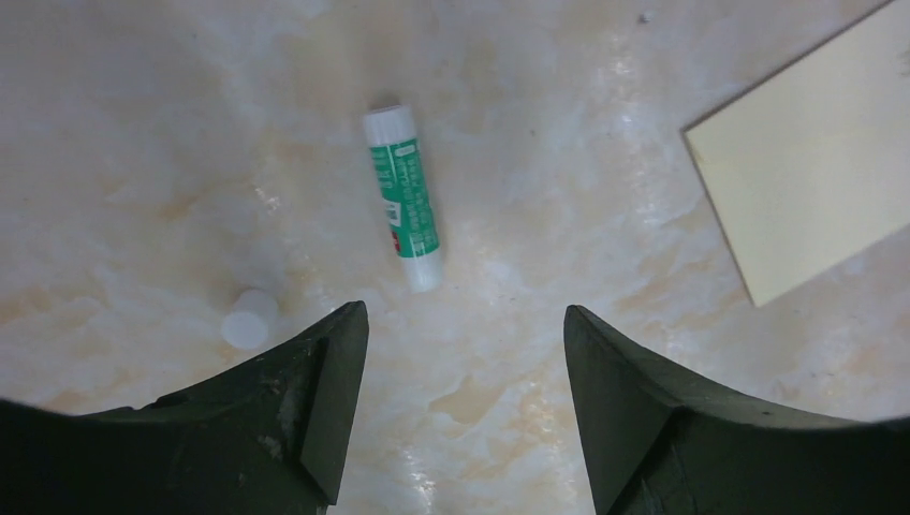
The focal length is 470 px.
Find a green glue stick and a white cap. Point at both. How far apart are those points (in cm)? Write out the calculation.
Green glue stick: pixel (390, 129), depth ≈ 17.5 cm
White cap: pixel (248, 324), depth ≈ 20.0 cm
Gap across the image ≈ 10.1 cm
Depth gap = 20.0 − 17.5 = 2.5 cm
Total distance = √(gap across the image² + depth gap²) = √(10.1² + 2.5²) = 10.4 cm
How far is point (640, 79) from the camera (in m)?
0.194
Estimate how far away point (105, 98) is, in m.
0.177
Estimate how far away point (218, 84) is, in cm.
17.9
